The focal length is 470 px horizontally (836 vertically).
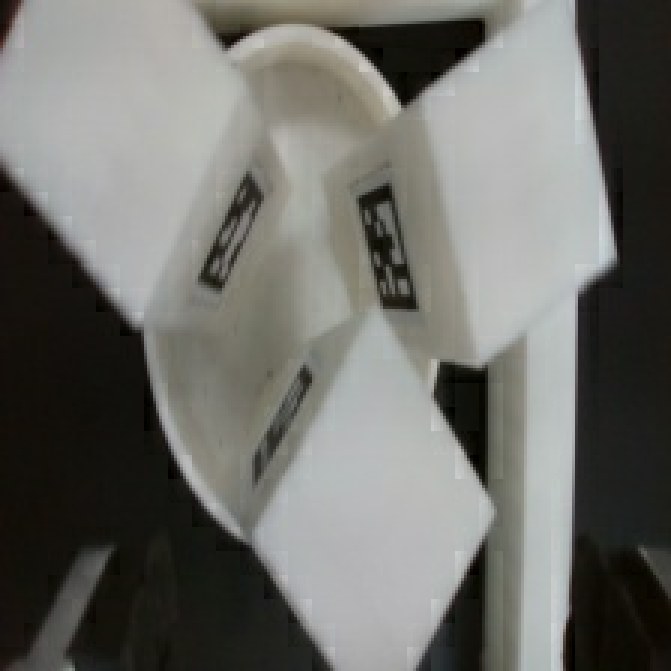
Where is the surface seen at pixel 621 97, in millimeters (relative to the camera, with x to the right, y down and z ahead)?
(123, -57, 207)

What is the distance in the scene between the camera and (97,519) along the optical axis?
18.2cm

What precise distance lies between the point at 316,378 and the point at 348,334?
1.4 centimetres

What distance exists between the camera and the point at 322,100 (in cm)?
17.7

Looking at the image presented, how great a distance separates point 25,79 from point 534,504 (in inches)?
6.82

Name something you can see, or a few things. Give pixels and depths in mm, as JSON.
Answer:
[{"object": "legs", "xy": [480, 196], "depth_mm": 102}]

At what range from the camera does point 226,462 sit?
180mm

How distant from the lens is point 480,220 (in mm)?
102

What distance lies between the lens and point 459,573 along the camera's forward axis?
0.317 feet

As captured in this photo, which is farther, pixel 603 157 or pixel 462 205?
pixel 603 157

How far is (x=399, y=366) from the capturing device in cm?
9.2

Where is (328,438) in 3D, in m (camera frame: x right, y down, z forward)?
(-0.002, 0.012, 0.091)

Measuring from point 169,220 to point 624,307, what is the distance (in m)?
0.203

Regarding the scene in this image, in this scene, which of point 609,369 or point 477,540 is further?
point 609,369

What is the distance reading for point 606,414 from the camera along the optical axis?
21.7cm

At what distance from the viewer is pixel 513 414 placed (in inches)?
7.03

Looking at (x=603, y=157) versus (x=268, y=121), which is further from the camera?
(x=603, y=157)

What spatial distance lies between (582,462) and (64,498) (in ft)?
0.715
